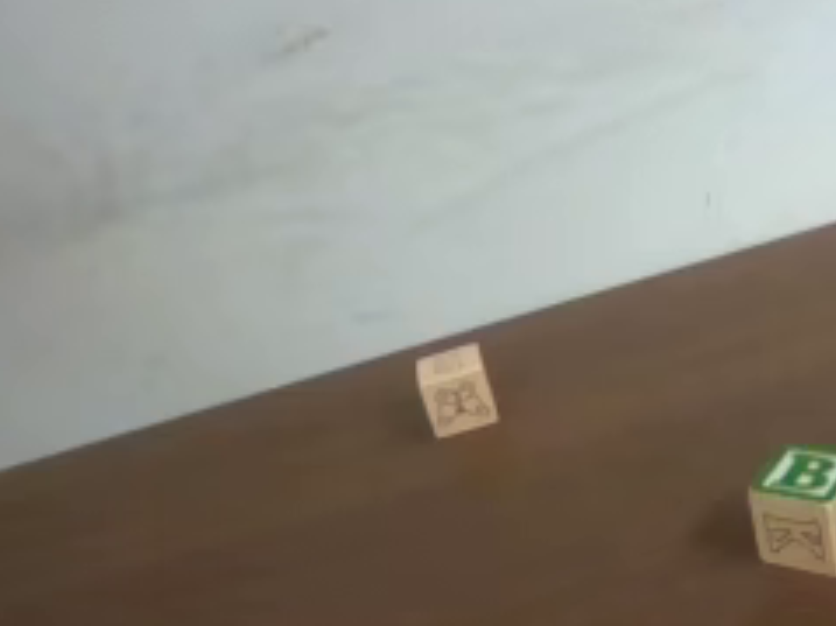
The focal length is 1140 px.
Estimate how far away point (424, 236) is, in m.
0.605
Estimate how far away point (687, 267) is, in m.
0.626
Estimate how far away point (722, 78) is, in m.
0.581
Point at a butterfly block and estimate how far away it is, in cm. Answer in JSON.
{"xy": [806, 494], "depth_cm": 37.1}
